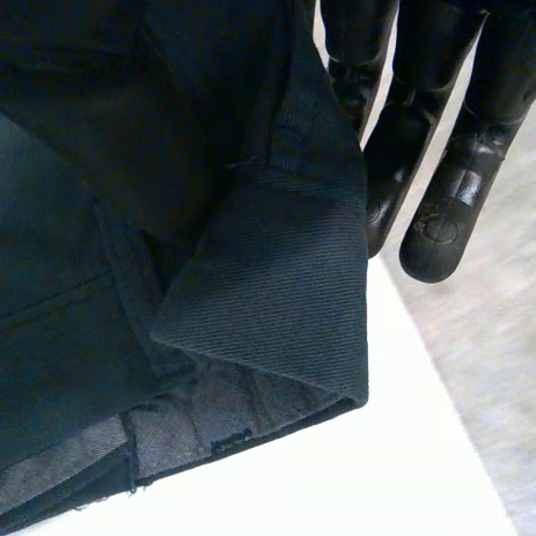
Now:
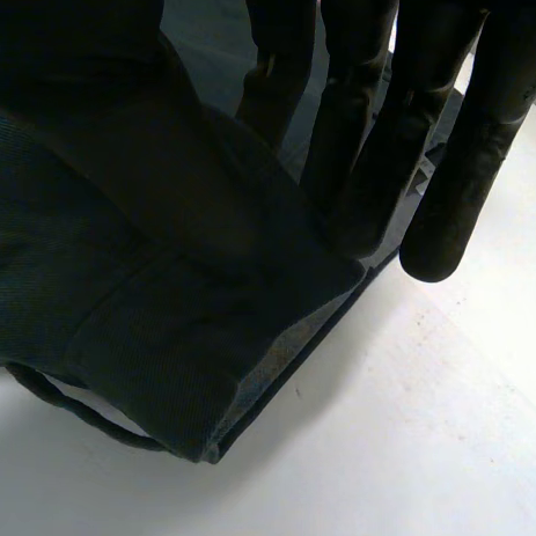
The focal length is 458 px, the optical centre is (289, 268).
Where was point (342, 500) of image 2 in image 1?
out of view
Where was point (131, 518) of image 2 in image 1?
out of view
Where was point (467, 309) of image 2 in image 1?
[140, 520]
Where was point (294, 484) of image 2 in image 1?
out of view
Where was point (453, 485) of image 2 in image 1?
out of view
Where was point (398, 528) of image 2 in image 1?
out of view
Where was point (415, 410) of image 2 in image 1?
out of view
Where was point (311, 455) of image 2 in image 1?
out of view
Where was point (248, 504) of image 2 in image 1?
out of view
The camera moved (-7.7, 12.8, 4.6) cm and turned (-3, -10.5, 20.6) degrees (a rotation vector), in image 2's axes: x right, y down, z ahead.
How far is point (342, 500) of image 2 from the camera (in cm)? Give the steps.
Same point in image 1: out of view, so can't triangulate
Depth ~ 14.8 cm
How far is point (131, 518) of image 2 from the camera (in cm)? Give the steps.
Same point in image 1: out of view, so can't triangulate
Depth ~ 12.4 cm
